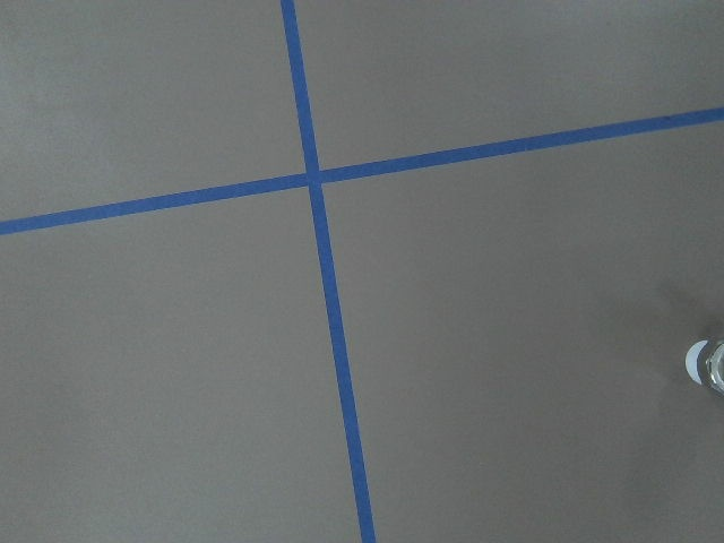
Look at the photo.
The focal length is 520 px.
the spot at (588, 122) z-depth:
395mm
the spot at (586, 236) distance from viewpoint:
392mm
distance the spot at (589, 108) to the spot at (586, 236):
98mm
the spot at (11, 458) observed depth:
391mm
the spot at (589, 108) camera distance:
395mm
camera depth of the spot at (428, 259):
393mm
